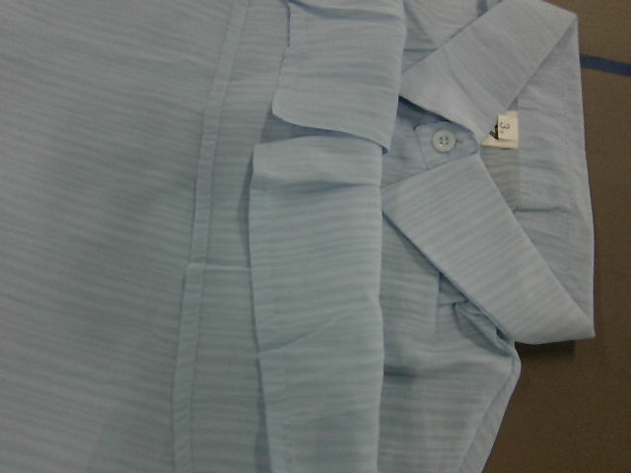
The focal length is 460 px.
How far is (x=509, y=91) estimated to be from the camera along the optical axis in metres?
0.264

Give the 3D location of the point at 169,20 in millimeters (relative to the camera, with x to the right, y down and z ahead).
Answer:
(-82, -119, 252)

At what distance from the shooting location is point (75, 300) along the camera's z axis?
0.663 ft

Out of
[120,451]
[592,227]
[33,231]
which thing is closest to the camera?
[120,451]

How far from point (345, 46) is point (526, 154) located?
0.386ft

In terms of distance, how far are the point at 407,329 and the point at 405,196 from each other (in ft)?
0.223

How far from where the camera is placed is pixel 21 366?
0.191m

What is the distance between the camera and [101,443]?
7.31 inches

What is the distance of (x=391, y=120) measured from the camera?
0.806 feet

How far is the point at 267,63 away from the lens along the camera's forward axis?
25.1 cm

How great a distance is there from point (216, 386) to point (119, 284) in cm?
6.4

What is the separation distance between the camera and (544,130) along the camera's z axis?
0.846 ft

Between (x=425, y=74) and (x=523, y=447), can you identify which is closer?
(x=523, y=447)

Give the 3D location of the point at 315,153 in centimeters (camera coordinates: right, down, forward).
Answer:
(0.0, -4.2, 23.7)

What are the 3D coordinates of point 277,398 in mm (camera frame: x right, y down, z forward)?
(-17, 71, 198)

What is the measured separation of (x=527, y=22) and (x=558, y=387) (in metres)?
0.213

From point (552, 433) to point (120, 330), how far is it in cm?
20.0

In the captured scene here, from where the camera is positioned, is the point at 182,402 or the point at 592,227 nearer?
the point at 182,402

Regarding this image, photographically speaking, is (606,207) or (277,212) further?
(606,207)

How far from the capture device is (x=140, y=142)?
229 millimetres

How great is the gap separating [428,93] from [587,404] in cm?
17.7

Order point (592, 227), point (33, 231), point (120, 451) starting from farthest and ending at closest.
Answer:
1. point (592, 227)
2. point (33, 231)
3. point (120, 451)

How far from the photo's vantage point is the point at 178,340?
201 mm
